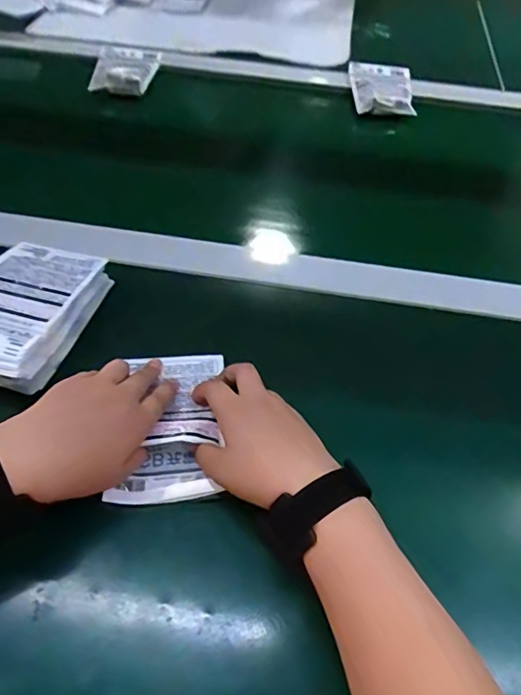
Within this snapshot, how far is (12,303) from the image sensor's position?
0.44 m

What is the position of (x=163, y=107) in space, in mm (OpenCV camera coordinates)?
(-160, -397, 849)

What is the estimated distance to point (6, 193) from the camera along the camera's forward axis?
0.87 meters

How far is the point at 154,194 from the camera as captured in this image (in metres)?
1.03

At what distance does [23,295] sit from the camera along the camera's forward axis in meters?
0.45

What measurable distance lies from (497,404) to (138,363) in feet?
1.48

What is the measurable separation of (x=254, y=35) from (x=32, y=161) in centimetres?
50.2

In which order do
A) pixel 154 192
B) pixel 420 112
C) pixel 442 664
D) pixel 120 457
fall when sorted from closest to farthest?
pixel 442 664 → pixel 120 457 → pixel 420 112 → pixel 154 192

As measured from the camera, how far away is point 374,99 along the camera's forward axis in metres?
0.76

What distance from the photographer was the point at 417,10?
127.2 cm

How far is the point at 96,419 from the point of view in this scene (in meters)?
0.35

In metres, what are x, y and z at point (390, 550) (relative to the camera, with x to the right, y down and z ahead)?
(0.080, 0.125, 0.316)

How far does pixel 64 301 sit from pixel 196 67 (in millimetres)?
545

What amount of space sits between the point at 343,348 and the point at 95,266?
0.937 feet

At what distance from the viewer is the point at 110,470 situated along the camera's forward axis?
355 mm

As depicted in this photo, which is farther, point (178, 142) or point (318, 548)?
point (178, 142)

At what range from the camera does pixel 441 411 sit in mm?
656

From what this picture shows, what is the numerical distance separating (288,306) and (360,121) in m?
0.41

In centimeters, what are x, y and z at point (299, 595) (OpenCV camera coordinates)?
(2.7, 17.3, 35.8)

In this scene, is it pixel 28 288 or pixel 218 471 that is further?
pixel 28 288

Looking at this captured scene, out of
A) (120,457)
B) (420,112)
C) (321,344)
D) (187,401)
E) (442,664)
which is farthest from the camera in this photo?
(420,112)

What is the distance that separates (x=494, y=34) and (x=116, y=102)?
1.12 meters

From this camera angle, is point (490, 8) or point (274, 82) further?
point (490, 8)
